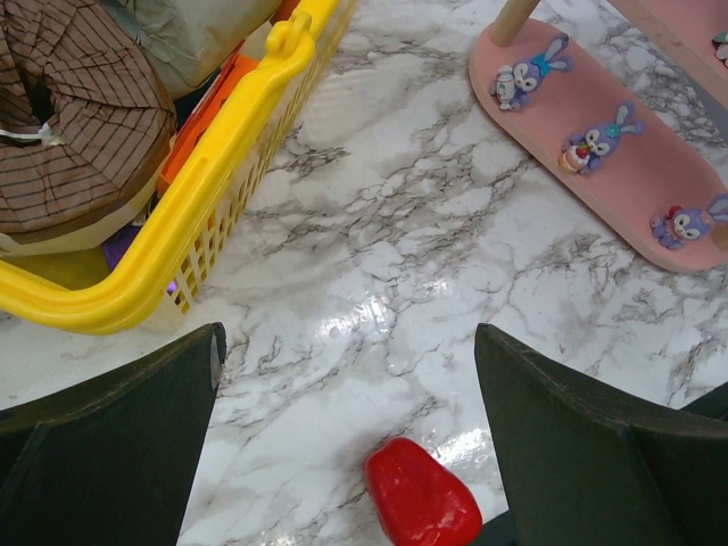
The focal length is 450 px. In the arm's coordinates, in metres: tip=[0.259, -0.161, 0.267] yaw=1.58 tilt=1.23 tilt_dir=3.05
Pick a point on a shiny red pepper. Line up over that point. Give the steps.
Shiny red pepper: at (425, 506)
Going straight down, the gripper lands at: (282, 397)
Offset right in the picture ≈ 0.103 m
Offset up in the picture ≈ -0.081 m
Picture right, in the arm's axes = (cos(yaw), sin(yaw)) = (cos(1.58), sin(1.58)) = (-0.009, 1.000)
Picture up, in the arm's axes = (-sin(yaw), cos(yaw)) = (-1.000, -0.009)
Move = offset right * picture right + offset up * picture up = 0.103 * (-0.009, 1.000) + (-0.081) * (-1.000, -0.009) = (0.080, 0.104) m
Goal = tip + move = (0.259, -0.161) + (0.080, 0.104) = (0.339, -0.057) m
Distance to move = sqrt(0.080^2 + 0.104^2) = 0.131 m
Lined up to begin with (within 0.02 m)? 0.131 >= 0.02, so no
